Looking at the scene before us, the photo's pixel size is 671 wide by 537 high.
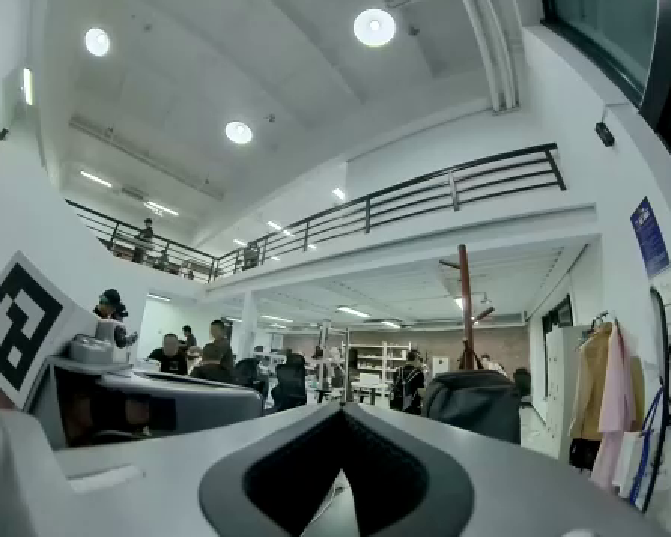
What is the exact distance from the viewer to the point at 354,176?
4051 mm

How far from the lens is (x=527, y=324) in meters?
4.24

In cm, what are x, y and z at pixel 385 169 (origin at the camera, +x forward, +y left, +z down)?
(363.3, -81.8, -167.5)

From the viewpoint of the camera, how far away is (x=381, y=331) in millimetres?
5467

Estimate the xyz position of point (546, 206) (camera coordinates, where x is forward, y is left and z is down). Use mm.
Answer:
(1721, -2081, -682)

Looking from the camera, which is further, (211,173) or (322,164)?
(211,173)

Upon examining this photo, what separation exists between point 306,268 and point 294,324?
176.8 centimetres

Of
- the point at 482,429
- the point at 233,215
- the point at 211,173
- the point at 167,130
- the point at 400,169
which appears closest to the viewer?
the point at 482,429

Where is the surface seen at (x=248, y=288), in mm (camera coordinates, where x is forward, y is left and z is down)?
(4593, 1800, 383)

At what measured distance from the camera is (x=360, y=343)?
5.48 meters

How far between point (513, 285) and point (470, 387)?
3.98m

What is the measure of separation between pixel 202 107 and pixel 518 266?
6026 mm

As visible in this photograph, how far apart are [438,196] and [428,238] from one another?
73.4 cm

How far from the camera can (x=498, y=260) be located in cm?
281.0

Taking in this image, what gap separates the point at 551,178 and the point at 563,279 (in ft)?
4.99

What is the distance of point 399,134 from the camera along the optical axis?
11.956 feet

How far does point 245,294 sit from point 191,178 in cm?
339.6

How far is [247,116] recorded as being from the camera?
3.87 metres

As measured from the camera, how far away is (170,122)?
371.6 centimetres

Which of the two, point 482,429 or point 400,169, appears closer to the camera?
point 482,429

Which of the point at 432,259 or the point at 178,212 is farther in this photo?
the point at 178,212

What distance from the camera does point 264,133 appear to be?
4.26 metres

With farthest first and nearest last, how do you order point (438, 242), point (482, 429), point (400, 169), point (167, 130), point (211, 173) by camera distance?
point (211, 173), point (167, 130), point (400, 169), point (438, 242), point (482, 429)
